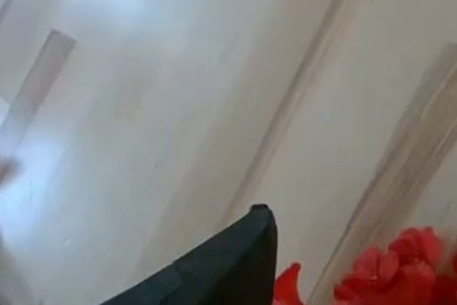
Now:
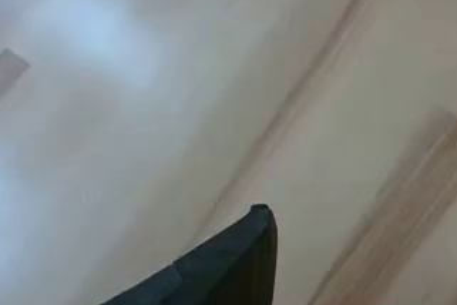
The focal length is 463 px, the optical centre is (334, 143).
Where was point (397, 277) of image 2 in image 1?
[422, 195]
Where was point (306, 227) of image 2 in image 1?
[340, 160]
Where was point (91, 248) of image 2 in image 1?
[161, 196]
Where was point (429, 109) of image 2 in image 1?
[439, 43]
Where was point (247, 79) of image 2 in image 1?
[271, 33]
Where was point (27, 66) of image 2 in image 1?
[74, 43]
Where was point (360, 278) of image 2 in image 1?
[390, 199]
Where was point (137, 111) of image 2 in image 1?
[178, 74]
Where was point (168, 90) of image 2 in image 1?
[202, 51]
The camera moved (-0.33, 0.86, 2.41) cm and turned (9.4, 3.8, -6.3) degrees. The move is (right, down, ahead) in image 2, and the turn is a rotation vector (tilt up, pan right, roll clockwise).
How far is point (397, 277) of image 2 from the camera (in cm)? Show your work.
Match in image 1: (422, 195)
Lens distortion: small
Corrected for the turn = (422, 195) rotated by (-9.4, -3.8, 6.3) degrees = (382, 281)
Shift in x = 382 - 397 = -15 px
Pixels from centre = 382 - 334 = 48 px
Depth = (focal length * move right - pixels from centre * move ahead) / shift = (463 * (-0.33) - 48 * 2.41) / (-15) = (-152.79 - 115.68) / (-15) = -268.47 / (-15) = 17.9 cm
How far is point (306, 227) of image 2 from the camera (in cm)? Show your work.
Match in image 1: (340, 160)
Lens distortion: small
Corrected for the turn = (340, 160) rotated by (-9.4, -3.8, 6.3) degrees = (303, 236)
Shift in y = 236 - 227 = 9 px, too small to triangulate
Estimated depth: about 18.2 cm
